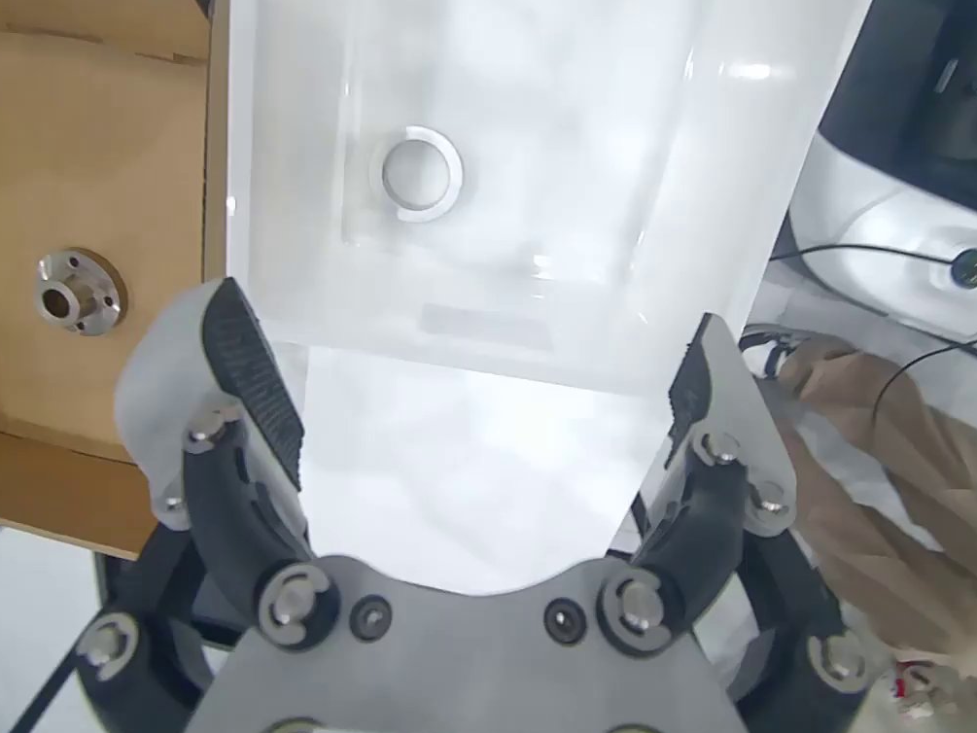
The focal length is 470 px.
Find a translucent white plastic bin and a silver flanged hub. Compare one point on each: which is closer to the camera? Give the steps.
Translucent white plastic bin: at (297, 70), depth ≈ 22.9 cm
Silver flanged hub: at (77, 290), depth ≈ 27.4 cm
Compare the depths: 22.9 < 27.4
Closer to the camera: translucent white plastic bin
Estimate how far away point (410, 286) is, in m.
0.280
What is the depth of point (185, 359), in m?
0.094
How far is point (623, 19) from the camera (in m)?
0.226
